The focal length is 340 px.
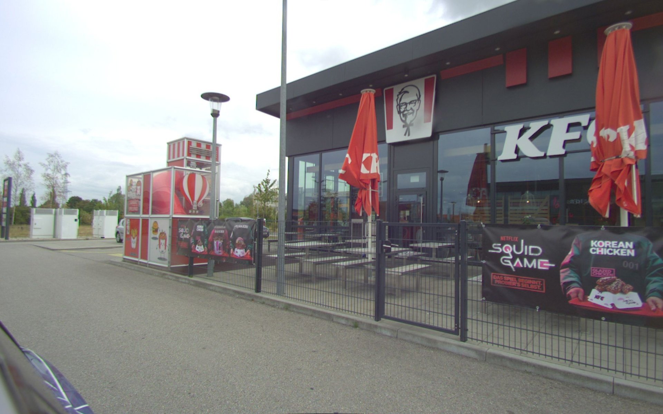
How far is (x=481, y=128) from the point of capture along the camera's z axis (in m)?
10.2

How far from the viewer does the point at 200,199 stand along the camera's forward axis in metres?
9.05

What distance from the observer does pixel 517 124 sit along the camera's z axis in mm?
9437

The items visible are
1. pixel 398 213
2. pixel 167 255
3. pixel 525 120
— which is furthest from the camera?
pixel 398 213

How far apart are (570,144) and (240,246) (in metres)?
8.47

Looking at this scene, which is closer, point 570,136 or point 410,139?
point 570,136

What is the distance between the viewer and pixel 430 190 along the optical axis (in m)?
11.1

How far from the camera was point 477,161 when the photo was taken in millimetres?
14090

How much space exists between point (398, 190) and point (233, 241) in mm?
6970

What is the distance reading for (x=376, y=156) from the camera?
7.81 meters

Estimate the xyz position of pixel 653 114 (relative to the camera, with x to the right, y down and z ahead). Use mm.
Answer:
(4496, -1226, 4742)

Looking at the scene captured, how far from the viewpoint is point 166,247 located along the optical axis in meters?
8.49

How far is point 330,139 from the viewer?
45.5ft

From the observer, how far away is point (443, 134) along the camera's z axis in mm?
10964

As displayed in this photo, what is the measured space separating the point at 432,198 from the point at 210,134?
705 centimetres

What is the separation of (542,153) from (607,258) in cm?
711

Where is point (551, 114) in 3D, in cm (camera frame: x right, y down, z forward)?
(593, -235, 906)

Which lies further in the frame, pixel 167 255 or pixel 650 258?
pixel 167 255

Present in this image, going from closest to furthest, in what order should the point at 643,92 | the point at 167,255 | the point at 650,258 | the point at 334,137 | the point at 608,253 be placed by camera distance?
the point at 650,258 → the point at 608,253 → the point at 643,92 → the point at 167,255 → the point at 334,137

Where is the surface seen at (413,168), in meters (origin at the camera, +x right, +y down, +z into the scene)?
(2.90, -1.23, 11.52)

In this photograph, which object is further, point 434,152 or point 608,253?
point 434,152

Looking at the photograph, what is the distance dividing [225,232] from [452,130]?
7.73 meters

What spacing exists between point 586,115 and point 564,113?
0.51 metres
